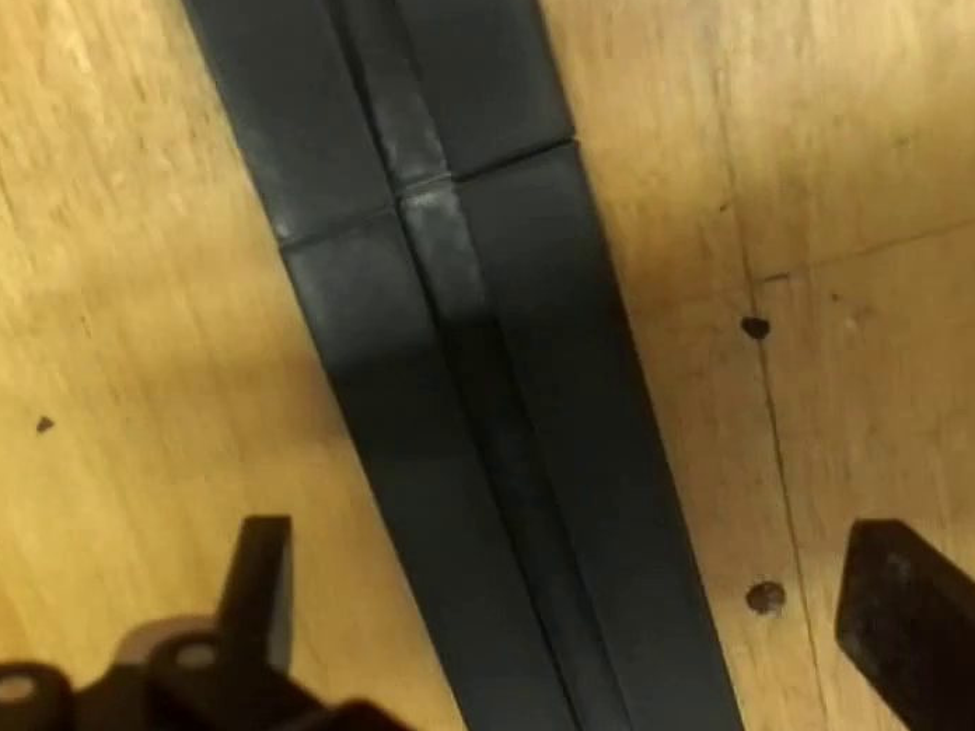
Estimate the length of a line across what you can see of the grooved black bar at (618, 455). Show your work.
Real size ≈ 2.6 cm
Edge pixels: (550, 476), (661, 443)
Apparent size = sqrt((661 - 550)^2 + (476 - 443)^2) = 116 px
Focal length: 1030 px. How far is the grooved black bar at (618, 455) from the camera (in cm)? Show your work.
Depth = focal length * real size / apparent size = 1030 * 2.6 / 116 = 23.1 cm
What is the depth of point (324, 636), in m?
0.257
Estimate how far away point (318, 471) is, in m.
0.242
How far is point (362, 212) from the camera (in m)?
0.216
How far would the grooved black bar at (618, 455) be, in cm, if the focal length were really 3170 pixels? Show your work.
Depth = focal length * real size / apparent size = 3170 * 2.6 / 116 = 71.1 cm
